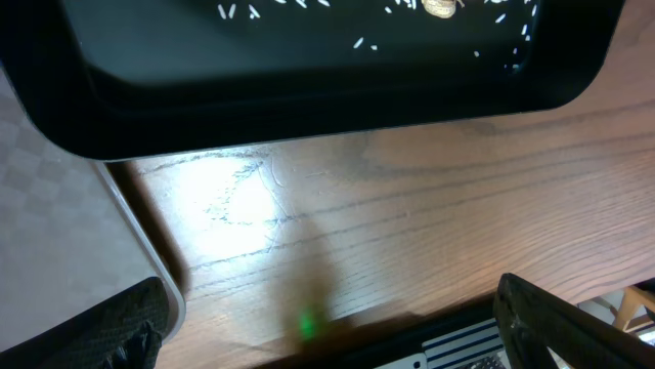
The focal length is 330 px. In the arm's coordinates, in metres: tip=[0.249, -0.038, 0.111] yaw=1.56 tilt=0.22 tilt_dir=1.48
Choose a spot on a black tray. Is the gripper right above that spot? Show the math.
Black tray: at (146, 77)
Going straight down, the gripper lands at: (280, 152)
Gap right in the image ~ -0.068 m
Gap up in the image ~ 0.047 m
Image right, in the arm's axes = (cos(yaw), sin(yaw)) = (cos(1.56), sin(1.56)) = (0.011, 1.000)
Image up, in the arm's axes = (-sin(yaw), cos(yaw)) = (-1.000, 0.011)
Move = gap right * image right + gap up * image up = -0.068 * (0.011, 1.000) + 0.047 * (-1.000, 0.011) = (-0.048, -0.067) m
Goal = tip + move = (0.249, -0.038) + (-0.048, -0.067) = (0.201, -0.105) m
Length of the move = sqrt((-0.048)**2 + (-0.067)**2) = 0.082 m
Lined up (within 0.02 m)? 0.082 >= 0.02, so no
